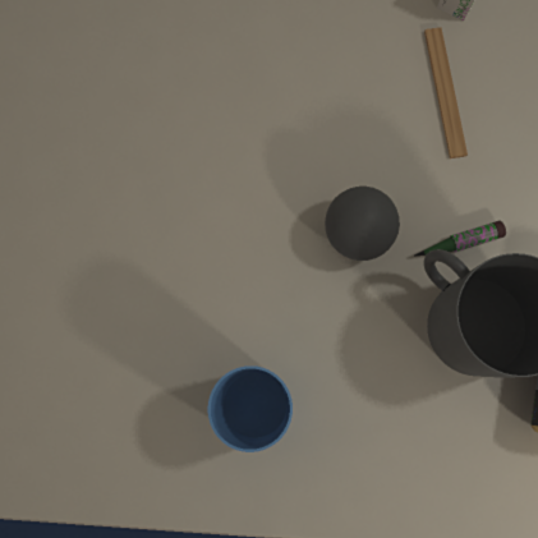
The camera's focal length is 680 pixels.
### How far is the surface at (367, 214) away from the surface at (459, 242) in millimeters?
about 104 millimetres

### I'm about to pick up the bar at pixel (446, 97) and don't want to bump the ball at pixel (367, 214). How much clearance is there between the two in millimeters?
about 85 millimetres

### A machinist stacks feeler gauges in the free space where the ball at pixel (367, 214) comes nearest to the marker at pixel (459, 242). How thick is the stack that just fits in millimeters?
about 28 millimetres

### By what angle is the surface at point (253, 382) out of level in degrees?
about 0 deg

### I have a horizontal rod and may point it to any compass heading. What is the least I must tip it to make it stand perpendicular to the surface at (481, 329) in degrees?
about 90 deg

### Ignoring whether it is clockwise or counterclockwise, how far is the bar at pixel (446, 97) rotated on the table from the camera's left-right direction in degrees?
about 81 deg

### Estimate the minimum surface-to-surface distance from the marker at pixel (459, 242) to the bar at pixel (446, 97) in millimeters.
about 70 millimetres

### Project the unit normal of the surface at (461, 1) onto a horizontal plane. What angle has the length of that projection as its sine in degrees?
about 90 deg

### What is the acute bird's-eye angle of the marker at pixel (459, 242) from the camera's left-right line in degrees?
about 17 deg

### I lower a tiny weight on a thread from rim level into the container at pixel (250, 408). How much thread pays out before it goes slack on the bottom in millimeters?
about 88 millimetres

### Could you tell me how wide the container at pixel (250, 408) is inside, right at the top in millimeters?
about 61 millimetres

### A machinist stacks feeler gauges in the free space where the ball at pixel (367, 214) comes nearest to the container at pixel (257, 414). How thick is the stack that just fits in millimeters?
about 121 millimetres

